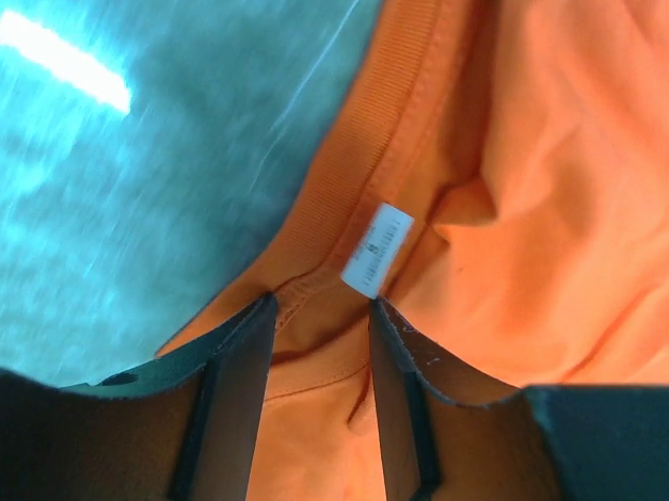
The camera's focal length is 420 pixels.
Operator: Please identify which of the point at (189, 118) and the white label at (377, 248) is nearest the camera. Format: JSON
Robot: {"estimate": "point at (189, 118)"}
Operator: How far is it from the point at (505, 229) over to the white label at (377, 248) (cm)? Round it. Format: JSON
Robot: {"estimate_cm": 5}
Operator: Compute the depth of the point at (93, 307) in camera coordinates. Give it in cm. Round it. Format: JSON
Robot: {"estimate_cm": 14}
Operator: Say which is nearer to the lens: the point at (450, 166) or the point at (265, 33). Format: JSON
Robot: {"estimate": "point at (265, 33)"}
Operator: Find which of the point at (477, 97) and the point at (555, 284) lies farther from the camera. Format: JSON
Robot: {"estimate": "point at (555, 284)"}
